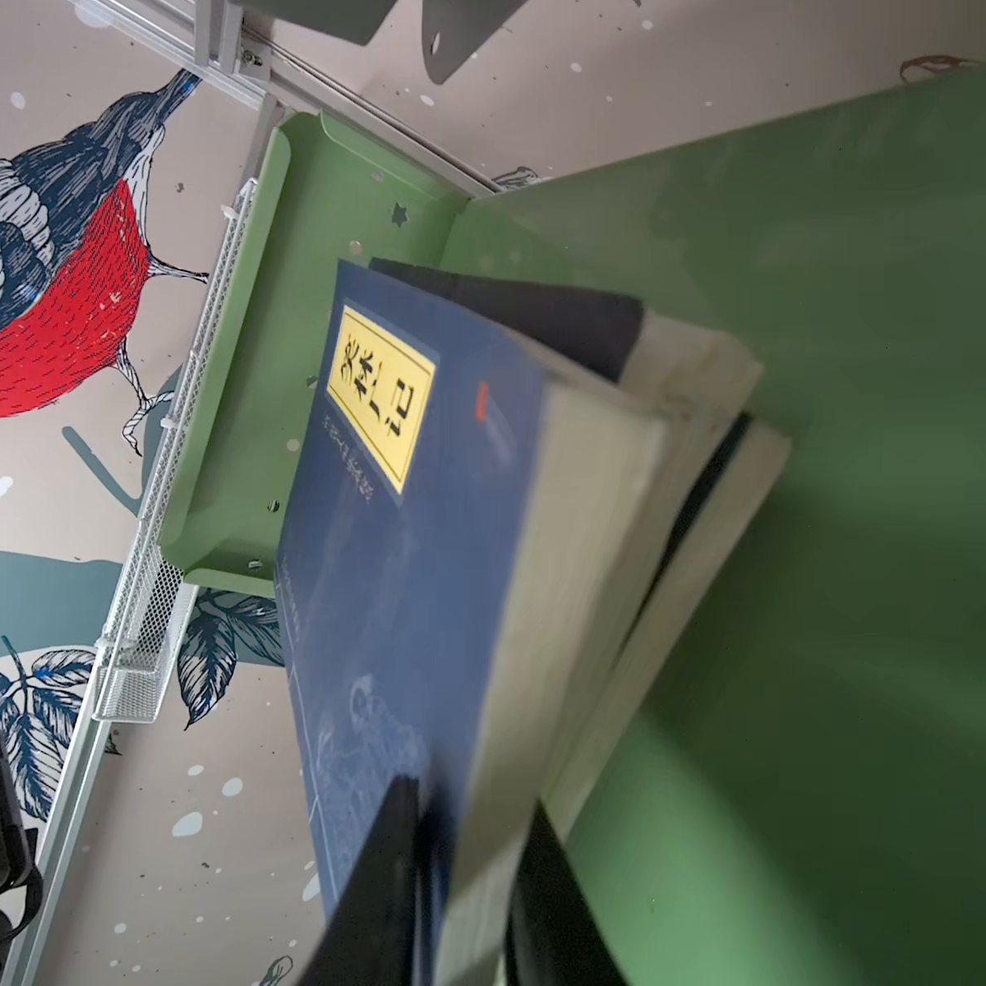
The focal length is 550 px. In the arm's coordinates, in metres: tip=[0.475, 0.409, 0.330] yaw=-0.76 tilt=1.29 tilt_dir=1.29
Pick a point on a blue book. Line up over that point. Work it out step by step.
Blue book: at (433, 597)
Going straight down, the gripper lands at: (614, 813)
Error right in the picture ≈ 0.007 m (measured in the arm's xy plane; from this camera angle, the point appears left of the landing spot)
Error up in the picture ≈ 0.030 m
Picture right, in the arm's axes = (cos(yaw), sin(yaw)) = (cos(-0.76), sin(-0.76)) = (0.725, -0.689)
Picture up, in the arm's axes = (-sin(yaw), cos(yaw)) = (0.689, 0.725)
Move = error right × picture right + error up × picture up = 0.007 × (0.725, -0.689) + 0.030 × (0.689, 0.725) = (0.026, 0.017) m
Target = tip + move = (0.475, 0.409) + (0.026, 0.017) = (0.501, 0.426) m
Distance to move = √(0.026² + 0.017²) = 0.031 m
Already lined up (within 0.02 m)? 0.031 ≥ 0.02, so no
